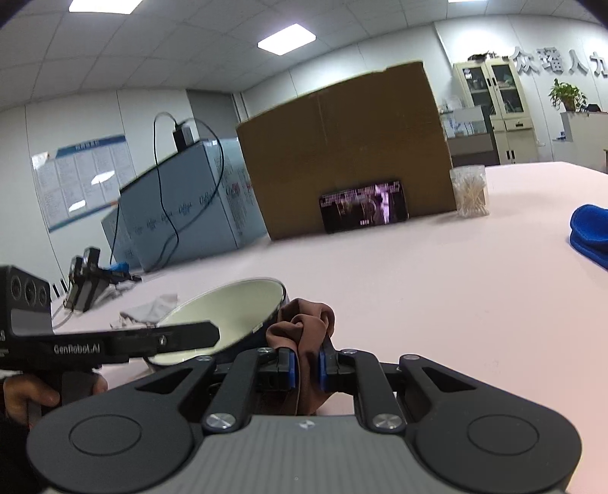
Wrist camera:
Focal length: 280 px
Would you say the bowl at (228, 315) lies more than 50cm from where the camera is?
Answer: no
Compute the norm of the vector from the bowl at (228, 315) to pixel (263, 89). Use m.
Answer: approx 4.983m
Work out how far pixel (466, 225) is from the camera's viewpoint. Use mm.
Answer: 377mm from the camera.
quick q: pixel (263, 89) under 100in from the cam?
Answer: no
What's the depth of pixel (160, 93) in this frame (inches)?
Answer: I'd estimate 114.5in.
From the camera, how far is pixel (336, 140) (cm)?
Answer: I'd say 50.3cm.
